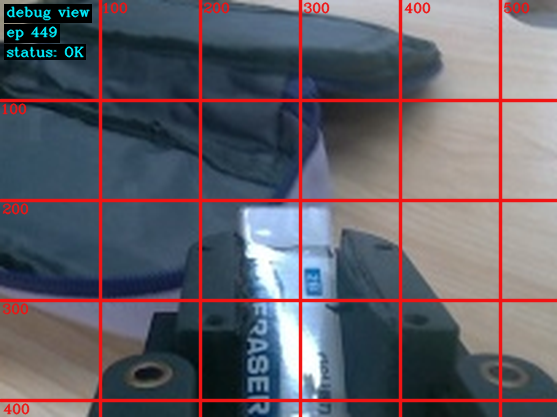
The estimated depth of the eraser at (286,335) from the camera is 0.094 m.
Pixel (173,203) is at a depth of 0.241 m.
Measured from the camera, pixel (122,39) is 0.284 m away.
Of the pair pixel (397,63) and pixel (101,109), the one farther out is pixel (101,109).
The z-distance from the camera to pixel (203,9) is 0.343 m.
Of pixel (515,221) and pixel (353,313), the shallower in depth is pixel (353,313).
